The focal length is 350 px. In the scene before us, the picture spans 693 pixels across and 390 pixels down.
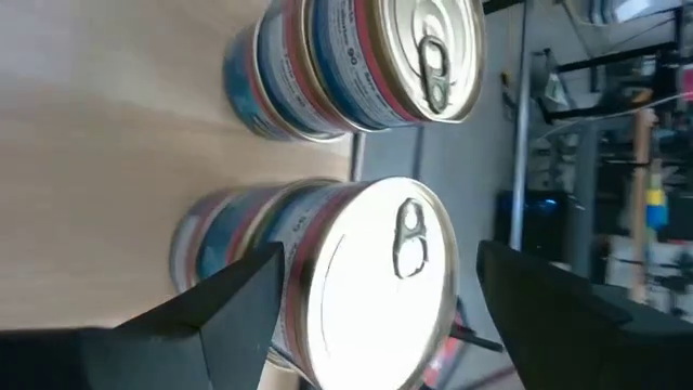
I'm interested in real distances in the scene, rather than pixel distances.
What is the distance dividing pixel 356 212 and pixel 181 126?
131mm

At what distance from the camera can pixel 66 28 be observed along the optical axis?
0.159 m

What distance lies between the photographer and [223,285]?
2.93 inches

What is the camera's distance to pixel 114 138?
172 millimetres

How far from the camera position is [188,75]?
197 millimetres

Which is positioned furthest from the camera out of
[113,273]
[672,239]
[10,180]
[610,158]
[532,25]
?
[532,25]

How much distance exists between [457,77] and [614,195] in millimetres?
2879

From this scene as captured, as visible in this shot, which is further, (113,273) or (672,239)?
(672,239)

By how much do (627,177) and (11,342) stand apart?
3063 millimetres

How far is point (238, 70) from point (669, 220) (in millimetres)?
2880

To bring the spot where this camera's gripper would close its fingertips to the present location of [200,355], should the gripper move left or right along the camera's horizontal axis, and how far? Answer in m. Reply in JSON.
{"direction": "left", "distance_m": 0.036}

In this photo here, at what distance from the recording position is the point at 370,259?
4.81 inches

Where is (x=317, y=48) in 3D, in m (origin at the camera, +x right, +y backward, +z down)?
(-0.015, -0.148, -0.062)

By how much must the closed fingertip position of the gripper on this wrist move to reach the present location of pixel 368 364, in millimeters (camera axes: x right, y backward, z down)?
(-5, -12, 40)

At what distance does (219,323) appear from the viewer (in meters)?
0.064

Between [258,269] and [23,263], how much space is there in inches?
5.39

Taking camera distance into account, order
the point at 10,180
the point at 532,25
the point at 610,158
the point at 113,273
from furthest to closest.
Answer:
the point at 532,25
the point at 610,158
the point at 113,273
the point at 10,180

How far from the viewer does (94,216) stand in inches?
6.57

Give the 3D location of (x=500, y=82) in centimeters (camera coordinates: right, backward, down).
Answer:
(108.1, -255.3, -82.4)

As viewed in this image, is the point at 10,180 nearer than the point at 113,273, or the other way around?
the point at 10,180

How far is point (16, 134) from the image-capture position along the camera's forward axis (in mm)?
148

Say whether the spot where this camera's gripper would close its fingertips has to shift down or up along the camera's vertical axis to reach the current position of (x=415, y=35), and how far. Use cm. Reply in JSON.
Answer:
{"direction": "up", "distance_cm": 8.5}

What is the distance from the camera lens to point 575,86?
306.6cm

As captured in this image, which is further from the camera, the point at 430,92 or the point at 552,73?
the point at 552,73

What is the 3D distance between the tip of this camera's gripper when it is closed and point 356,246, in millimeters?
13

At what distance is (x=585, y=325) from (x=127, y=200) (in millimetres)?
194

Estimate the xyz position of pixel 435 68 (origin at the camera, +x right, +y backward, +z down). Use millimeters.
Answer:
(37, -156, -56)
